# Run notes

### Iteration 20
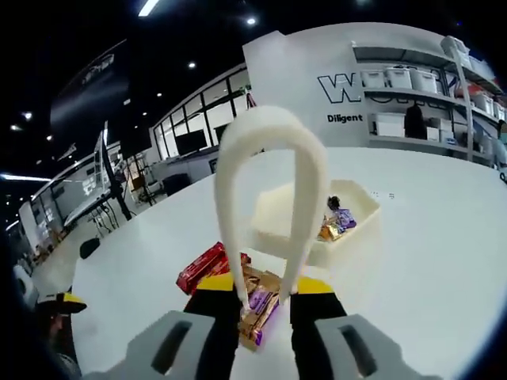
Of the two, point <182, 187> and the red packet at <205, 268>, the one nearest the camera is the red packet at <205, 268>.
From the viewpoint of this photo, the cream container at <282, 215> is thirty centimetres away.

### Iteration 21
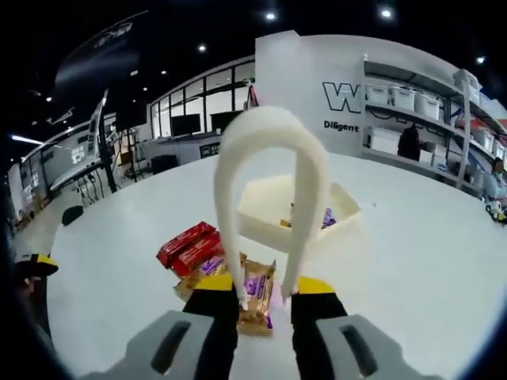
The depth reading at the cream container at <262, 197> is thirty-three centimetres.
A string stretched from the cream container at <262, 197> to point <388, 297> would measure twenty-eight centimetres.

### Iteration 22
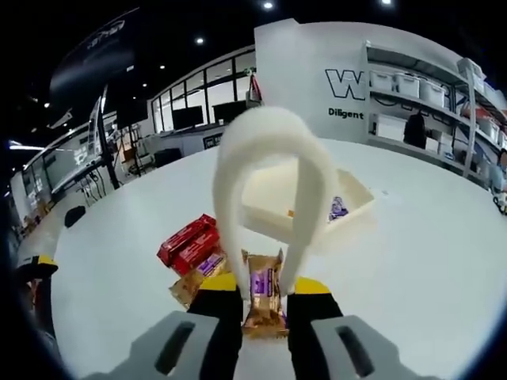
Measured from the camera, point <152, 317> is eleven centimetres away.
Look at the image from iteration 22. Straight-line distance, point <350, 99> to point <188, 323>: two hundred forty-seven centimetres.

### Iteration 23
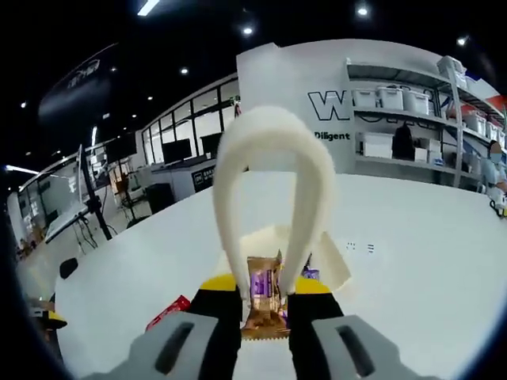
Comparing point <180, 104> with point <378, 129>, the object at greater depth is point <180, 104>.

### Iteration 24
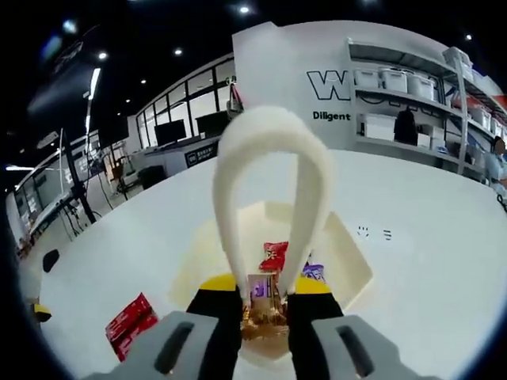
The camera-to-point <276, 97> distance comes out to two hundred five centimetres.

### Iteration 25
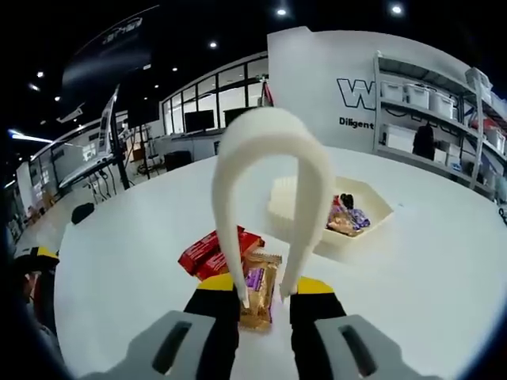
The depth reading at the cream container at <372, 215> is twenty-four centimetres.
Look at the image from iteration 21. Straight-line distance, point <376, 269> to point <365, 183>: thirty-four centimetres.
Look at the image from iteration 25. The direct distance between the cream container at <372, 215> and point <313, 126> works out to two hundred thirty-one centimetres.
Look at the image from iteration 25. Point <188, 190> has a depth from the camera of thirty-nine centimetres.
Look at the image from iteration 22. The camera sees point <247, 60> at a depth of two hundred fifty-five centimetres.
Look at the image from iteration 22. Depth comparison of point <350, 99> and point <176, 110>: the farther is point <176, 110>.
